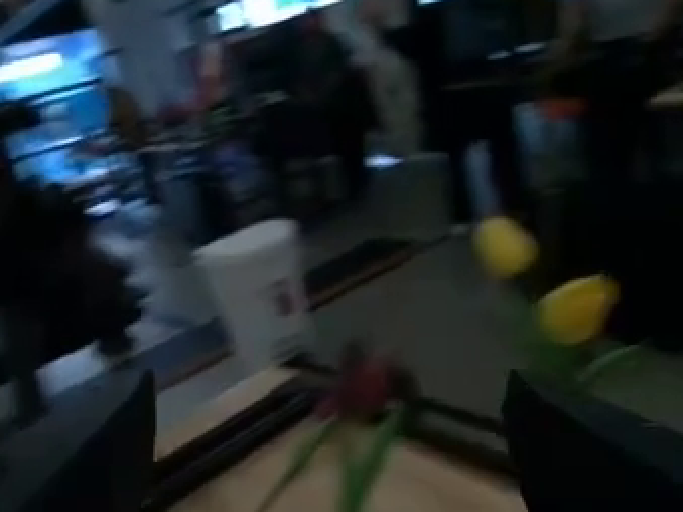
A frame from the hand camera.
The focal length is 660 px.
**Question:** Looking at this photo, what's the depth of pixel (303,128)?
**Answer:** 205.1 in

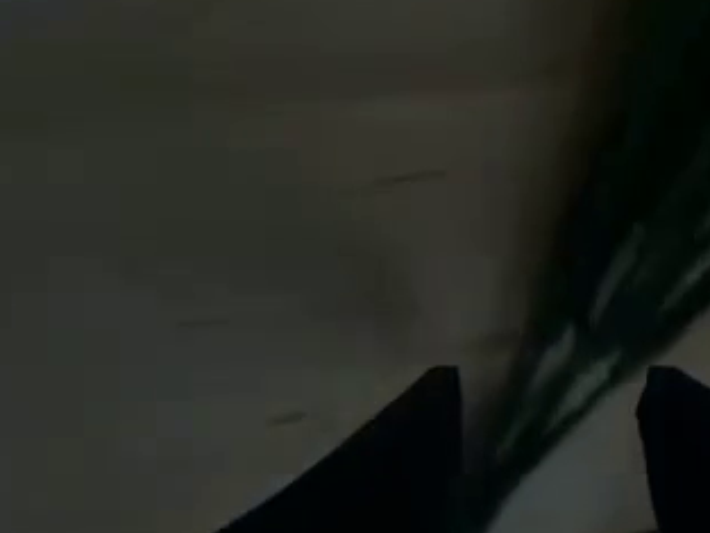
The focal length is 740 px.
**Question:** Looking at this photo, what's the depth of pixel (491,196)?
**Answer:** 4.1 in

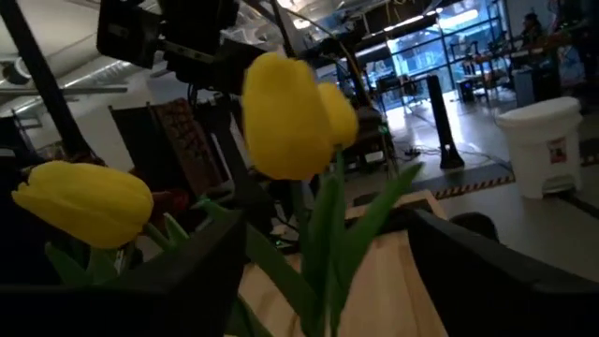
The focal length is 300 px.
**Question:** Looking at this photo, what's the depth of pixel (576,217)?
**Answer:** 71.4 in

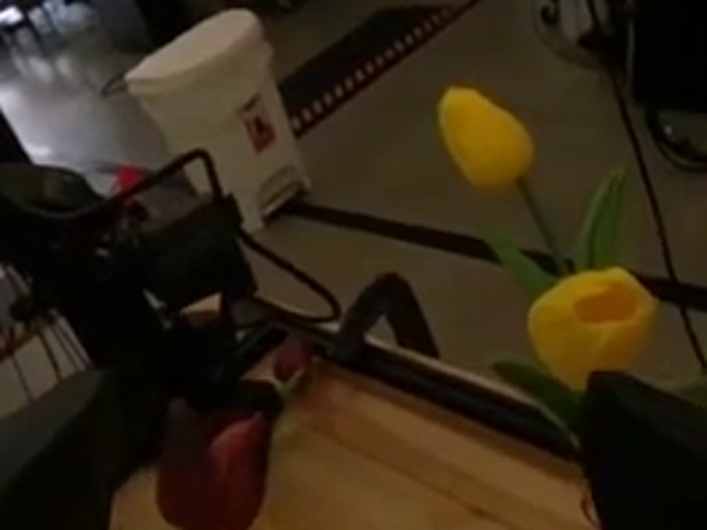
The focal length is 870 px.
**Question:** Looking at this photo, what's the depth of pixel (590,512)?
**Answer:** 22.4 in

